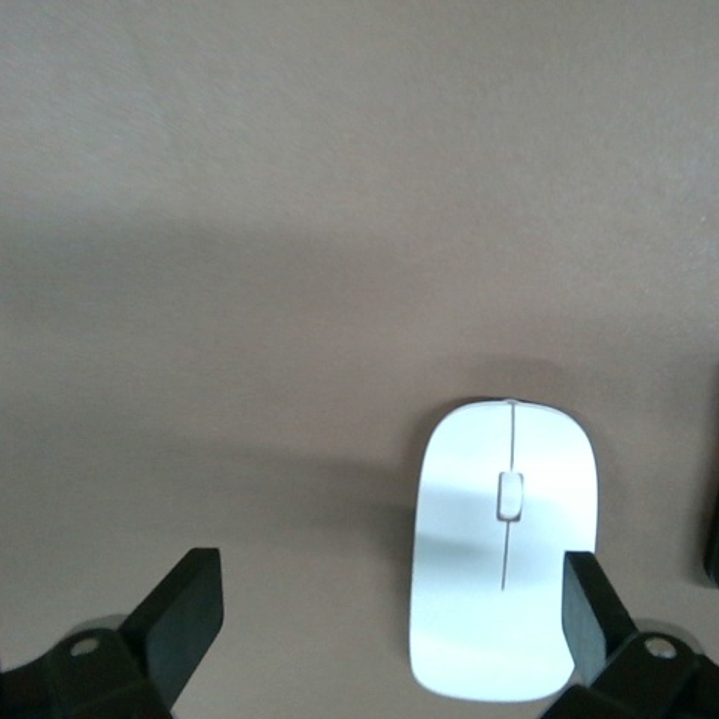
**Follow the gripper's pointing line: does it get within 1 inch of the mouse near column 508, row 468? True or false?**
False

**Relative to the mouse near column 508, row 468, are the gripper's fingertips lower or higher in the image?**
Lower

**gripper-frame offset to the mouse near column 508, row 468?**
Right 1.4 inches, up 1.2 inches, forward 0.7 inches

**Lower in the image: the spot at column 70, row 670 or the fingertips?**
The spot at column 70, row 670

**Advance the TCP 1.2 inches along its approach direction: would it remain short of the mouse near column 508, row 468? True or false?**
False

